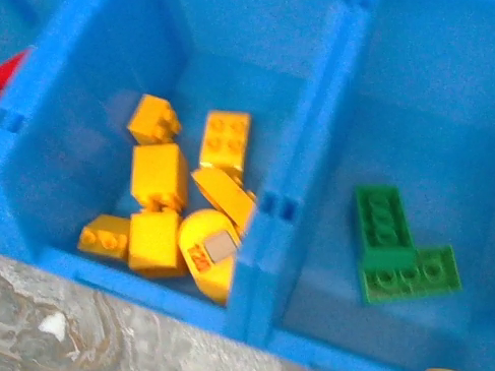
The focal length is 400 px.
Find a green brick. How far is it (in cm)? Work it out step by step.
Location: (434, 273)
Edge pixels: (361, 282), (456, 268)
Span in pixels = √((456 - 361)² + (282 - 268)²) = 96 px
Real span ≈ 6.7 cm
Depth = focal length · real span / span in pixels = 400 · 6.7 / 96 = 27.9 cm
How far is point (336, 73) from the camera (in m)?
0.21
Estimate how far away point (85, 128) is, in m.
0.25
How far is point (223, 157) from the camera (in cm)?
29.7
